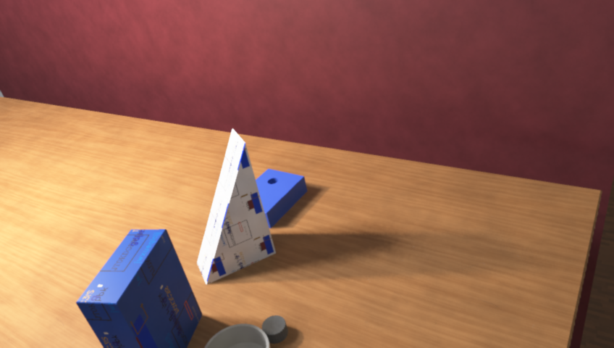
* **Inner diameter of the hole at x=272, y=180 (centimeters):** 1.7 cm
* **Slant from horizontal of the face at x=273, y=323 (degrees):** 0 deg
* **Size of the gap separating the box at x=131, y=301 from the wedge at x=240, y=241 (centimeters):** 4.9 cm
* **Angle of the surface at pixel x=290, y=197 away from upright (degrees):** 0 deg
